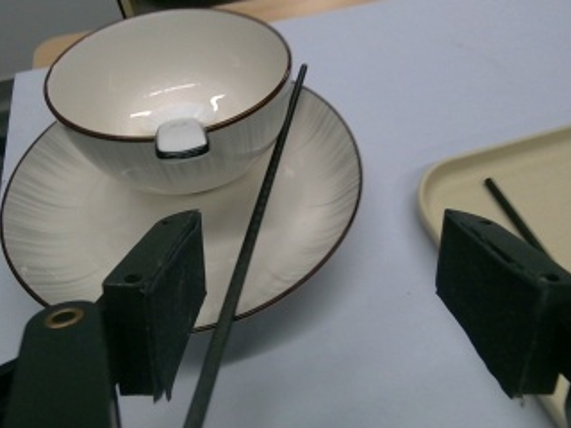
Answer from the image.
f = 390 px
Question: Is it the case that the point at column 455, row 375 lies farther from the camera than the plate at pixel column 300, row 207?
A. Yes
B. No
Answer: B

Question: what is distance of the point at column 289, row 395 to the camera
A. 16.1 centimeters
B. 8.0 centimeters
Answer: A

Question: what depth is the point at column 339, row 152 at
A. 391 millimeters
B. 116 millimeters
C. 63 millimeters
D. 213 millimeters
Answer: D

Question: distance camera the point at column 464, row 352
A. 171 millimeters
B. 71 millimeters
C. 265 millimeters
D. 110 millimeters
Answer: A

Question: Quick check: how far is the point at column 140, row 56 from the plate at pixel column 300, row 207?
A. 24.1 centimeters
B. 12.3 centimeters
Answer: B

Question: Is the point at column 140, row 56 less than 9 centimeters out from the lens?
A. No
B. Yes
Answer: A

